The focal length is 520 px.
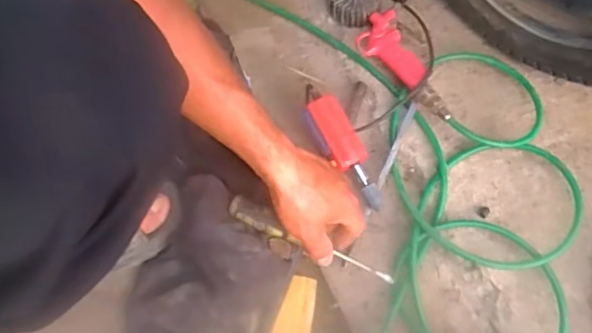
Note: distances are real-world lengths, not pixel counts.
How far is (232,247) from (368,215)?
6.65 inches

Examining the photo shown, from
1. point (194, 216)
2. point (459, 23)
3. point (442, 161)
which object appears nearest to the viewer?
point (194, 216)

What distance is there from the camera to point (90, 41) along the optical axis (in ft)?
0.837

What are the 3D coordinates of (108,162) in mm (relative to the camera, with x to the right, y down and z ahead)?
(-88, -2, 252)

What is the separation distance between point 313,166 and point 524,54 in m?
0.363

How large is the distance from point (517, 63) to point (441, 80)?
0.103 m

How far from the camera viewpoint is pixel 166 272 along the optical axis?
0.589 metres

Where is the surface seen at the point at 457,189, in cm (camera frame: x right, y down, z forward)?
(19.9, 2.8, 63.3)

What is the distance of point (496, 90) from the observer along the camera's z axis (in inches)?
27.19

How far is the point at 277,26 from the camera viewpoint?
74.2cm

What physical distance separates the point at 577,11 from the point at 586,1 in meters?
0.019

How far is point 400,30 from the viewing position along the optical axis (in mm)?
690

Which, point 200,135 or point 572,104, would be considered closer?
point 200,135

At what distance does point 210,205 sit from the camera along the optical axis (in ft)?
1.875

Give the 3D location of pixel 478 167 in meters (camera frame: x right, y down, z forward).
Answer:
(0.230, 0.001, 0.645)

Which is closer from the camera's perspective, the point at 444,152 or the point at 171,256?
the point at 171,256

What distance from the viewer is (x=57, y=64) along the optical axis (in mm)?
246

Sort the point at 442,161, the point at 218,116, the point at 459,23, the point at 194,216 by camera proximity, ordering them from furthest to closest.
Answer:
1. the point at 459,23
2. the point at 442,161
3. the point at 194,216
4. the point at 218,116

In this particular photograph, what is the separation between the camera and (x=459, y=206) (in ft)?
2.053

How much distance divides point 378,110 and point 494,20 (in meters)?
0.190

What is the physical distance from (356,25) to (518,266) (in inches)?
14.79

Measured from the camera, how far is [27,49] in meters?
0.241
